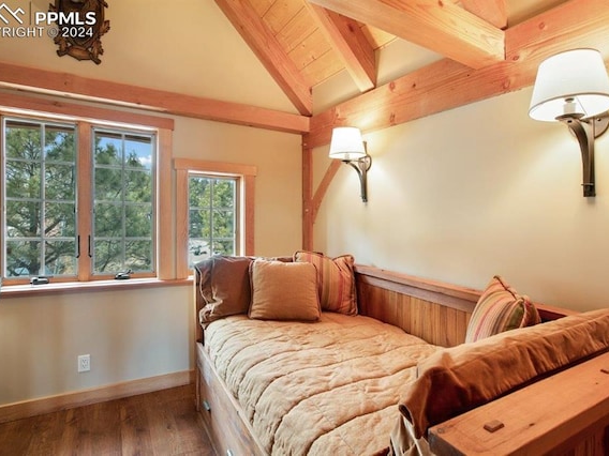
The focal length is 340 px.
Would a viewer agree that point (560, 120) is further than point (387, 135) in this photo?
No

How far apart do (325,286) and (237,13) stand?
2.38 m

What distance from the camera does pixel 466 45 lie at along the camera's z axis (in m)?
1.60

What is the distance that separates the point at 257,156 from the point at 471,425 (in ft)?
9.32

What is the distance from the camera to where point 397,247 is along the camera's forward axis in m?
2.38

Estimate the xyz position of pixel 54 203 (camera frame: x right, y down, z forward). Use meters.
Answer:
(-1.82, -0.18, 2.46)

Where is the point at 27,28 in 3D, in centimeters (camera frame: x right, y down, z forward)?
(-190, -137, 232)

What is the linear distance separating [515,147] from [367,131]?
1.15 meters

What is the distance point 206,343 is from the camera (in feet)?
7.38

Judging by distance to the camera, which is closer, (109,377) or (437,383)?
(437,383)

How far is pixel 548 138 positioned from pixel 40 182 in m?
3.13

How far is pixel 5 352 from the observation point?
2.24m

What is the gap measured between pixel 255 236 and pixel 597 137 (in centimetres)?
247

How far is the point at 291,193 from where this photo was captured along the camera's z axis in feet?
11.0

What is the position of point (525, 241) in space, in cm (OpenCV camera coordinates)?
(108, 7, 165)

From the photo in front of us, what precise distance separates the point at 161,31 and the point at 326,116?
1501 mm

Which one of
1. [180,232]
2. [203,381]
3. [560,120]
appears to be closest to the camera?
[560,120]

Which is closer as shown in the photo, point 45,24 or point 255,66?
point 45,24

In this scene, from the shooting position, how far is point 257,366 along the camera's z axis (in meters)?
1.56

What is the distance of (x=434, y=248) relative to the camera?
2.10 m

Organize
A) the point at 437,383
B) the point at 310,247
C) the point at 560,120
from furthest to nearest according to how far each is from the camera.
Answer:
the point at 310,247
the point at 560,120
the point at 437,383

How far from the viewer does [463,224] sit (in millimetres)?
1934

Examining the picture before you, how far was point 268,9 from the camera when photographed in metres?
2.83
